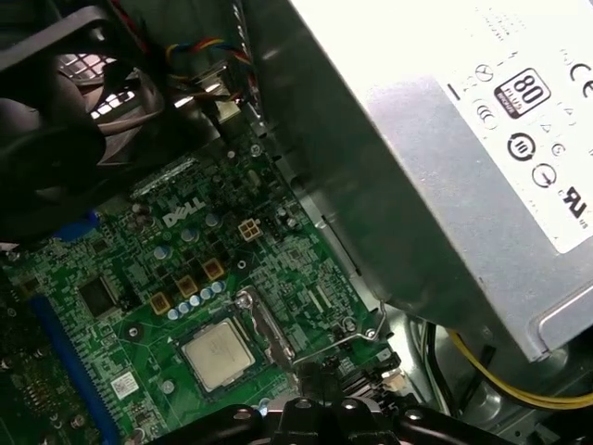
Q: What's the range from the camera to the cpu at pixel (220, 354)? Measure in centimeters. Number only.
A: 21.1
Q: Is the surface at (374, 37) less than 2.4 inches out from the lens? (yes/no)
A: no
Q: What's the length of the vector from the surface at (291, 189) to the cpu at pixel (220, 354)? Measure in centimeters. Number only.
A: 10.6
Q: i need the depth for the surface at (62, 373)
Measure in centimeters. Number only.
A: 19.9
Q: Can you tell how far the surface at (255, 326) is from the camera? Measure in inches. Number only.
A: 8.5
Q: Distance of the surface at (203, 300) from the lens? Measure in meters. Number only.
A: 0.218
